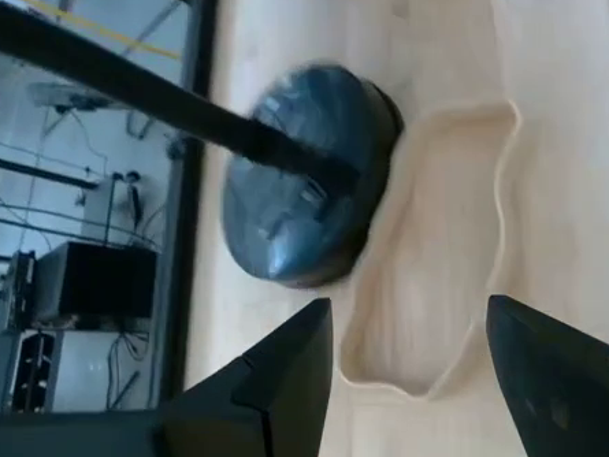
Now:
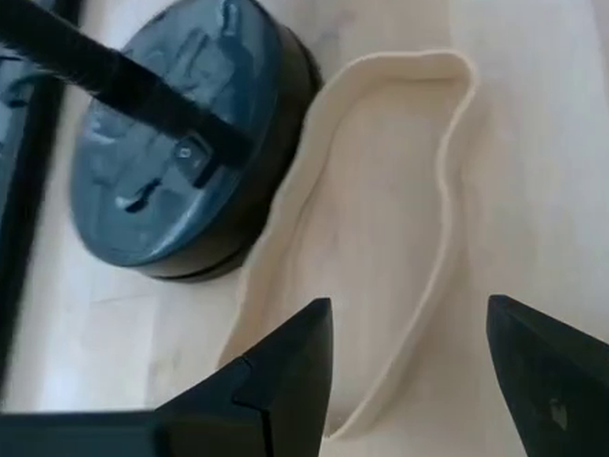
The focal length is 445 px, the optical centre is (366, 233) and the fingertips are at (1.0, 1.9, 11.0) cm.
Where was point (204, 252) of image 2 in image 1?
[322, 267]
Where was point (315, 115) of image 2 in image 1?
[400, 156]
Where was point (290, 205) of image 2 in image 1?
[384, 227]
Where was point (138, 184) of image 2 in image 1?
[274, 218]
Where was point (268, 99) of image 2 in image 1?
[364, 146]
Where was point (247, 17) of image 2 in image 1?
[343, 85]
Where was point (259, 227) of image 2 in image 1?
[361, 246]
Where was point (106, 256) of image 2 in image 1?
[252, 272]
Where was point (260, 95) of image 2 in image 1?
[357, 144]
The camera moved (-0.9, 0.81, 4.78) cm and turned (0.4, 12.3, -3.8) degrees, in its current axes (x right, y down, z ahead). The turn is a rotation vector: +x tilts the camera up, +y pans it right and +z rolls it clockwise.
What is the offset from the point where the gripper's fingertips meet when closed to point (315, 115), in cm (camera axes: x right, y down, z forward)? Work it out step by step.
Match in image 1: (400, 156)
Lens distortion: small
With the camera's turn undone = (400, 156) rotated by (-0.4, -12.3, 3.8) degrees = (309, 158)
Disparity in y = 158 - 115 = 43 px
Pixels from centre = 158 - 233 = -75 px
Depth = (focal length × move down - pixels from centre × move ahead) / disparity = (445 × 0.81 - (-75) × 4.78) / 43 = (360.45 - (-358.5)) / 43 = 718.95 / 43 = 16.7 cm
Right of the camera = (x - centre x) × depth / focal length = (315 - 366) × 16.7 / 445 = -1.9 cm
Down from the camera = (y - centre y) × depth / focal length = (115 - 233) × 16.7 / 445 = -4.4 cm
Offset = (right, down, depth) - fingertips = (-1.9, -4.4, 16.7) - (1.0, 1.9, 11.0) = (-2.9, -6.3, 5.7) cm
Would closing now pinch that exact spot? no
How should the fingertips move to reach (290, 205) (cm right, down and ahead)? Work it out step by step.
Match in image 1: (384, 227)
Lens distortion: small
With the camera's turn undone = (384, 227) rotated by (-0.4, -12.3, 3.8) degrees = (288, 228)
Disparity in y = 228 - 205 = 23 px
Pixels from centre = 228 - 233 = -5 px
Depth = (focal length × move down - pixels from centre × move ahead) / disparity = (445 × 0.81 - (-5) × 4.78) / 23 = (360.45 - (-23.9)) / 23 = 384.35 / 23 = 16.7 cm
Right of the camera = (x - centre x) × depth / focal length = (290 - 366) × 16.7 / 445 = -2.9 cm
Down from the camera = (y - centre y) × depth / focal length = (205 - 233) × 16.7 / 445 = -1.1 cm
Offset = (right, down, depth) - fingertips = (-2.9, -1.1, 16.7) - (1.0, 1.9, 11.0) = (-3.9, -3.0, 5.7) cm
Would closing now pinch that exact spot? no
